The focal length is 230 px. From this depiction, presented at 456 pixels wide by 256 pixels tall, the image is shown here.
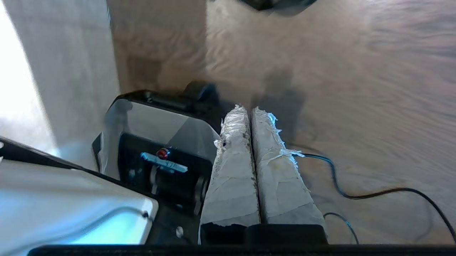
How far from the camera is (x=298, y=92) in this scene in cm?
61.6

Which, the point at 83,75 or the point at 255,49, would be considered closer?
the point at 255,49

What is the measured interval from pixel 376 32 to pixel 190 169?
0.514m

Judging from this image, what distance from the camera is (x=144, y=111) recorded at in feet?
1.753

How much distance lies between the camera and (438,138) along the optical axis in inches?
20.95

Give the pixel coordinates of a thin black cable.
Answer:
[357,197]

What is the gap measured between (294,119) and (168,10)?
48.1 centimetres

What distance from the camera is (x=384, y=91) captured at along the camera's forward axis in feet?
1.753

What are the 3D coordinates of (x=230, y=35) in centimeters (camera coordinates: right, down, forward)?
(1.1, -25.6, 62.4)

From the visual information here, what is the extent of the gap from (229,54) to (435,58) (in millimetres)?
465

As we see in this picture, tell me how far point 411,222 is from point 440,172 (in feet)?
0.622

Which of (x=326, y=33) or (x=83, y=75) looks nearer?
(x=326, y=33)

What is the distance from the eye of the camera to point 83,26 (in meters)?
0.816

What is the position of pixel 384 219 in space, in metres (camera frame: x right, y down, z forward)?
(0.479, 0.269, 0.691)

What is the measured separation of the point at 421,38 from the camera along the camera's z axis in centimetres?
46.5

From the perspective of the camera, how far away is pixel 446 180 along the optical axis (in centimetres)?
56.8

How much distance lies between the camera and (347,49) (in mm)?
525

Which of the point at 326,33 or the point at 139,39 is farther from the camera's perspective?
the point at 139,39
